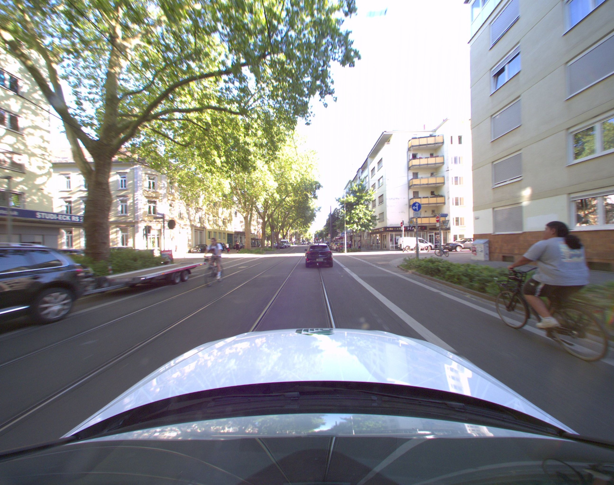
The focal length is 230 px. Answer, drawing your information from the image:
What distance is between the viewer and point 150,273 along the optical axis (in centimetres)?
841

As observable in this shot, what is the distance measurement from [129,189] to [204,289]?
105ft

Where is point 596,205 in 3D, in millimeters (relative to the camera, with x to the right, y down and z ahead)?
(13420, -1648, 10795)

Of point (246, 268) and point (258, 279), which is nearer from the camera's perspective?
point (258, 279)

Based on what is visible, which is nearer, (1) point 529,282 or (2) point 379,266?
(1) point 529,282

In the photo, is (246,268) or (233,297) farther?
(246,268)

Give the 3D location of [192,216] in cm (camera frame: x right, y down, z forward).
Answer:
(-2083, -424, 4041)

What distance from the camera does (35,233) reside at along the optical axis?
56.8 ft

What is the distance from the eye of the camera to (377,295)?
6.58m

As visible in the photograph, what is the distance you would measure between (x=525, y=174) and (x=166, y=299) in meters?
16.7

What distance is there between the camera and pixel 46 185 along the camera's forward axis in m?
18.4

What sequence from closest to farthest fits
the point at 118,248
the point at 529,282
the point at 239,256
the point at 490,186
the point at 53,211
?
the point at 529,282
the point at 118,248
the point at 490,186
the point at 53,211
the point at 239,256

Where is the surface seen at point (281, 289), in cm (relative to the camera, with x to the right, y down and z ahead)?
(-98, 157, 762)

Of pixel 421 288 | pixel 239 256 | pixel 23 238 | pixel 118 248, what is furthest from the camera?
pixel 239 256

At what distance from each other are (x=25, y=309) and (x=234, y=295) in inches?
160

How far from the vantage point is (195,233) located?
41623 millimetres

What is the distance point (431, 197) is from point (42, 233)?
40333 millimetres

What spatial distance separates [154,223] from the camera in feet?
105

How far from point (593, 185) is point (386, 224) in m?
24.7

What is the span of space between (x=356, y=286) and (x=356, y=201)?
26172 millimetres

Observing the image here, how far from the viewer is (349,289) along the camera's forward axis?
7.42 meters

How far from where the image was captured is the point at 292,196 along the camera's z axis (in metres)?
51.7

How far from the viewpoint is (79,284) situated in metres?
5.41
